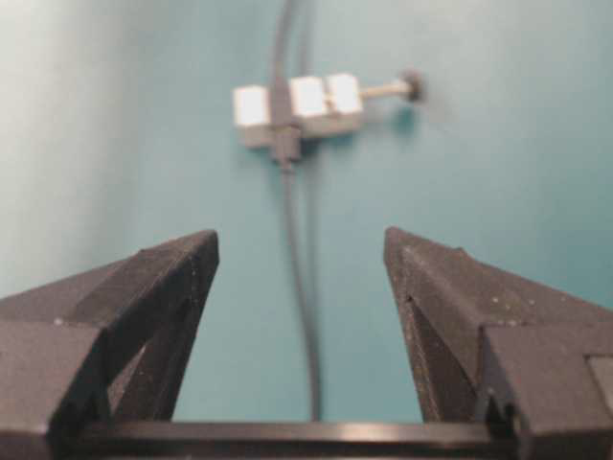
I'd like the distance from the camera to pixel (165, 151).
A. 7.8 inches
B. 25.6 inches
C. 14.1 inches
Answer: C
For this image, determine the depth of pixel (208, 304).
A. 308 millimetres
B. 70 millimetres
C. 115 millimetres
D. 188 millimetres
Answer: A
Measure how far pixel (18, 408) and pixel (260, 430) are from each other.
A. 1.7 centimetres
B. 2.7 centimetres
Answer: B
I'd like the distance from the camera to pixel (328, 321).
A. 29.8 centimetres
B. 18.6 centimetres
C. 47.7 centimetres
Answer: A
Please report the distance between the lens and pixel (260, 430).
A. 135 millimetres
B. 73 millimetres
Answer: B
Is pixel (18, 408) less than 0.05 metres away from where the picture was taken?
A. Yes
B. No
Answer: B
